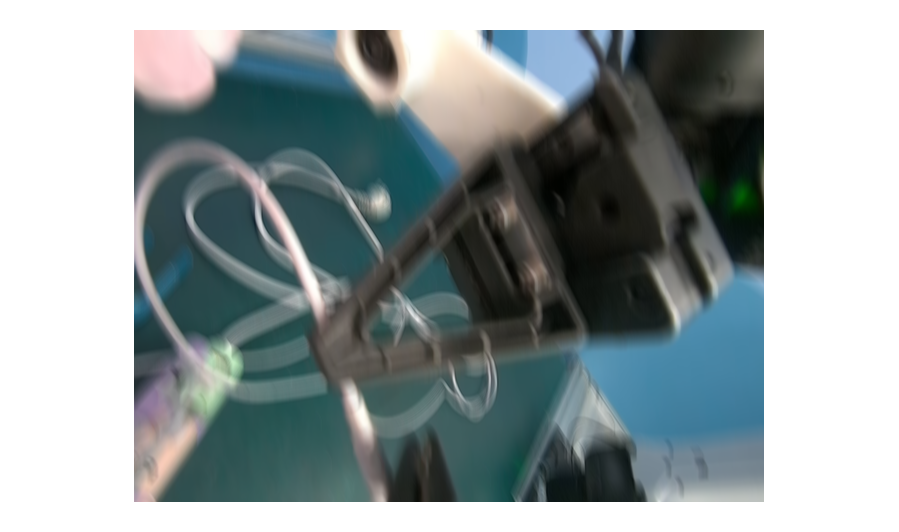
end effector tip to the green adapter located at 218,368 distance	20 cm.
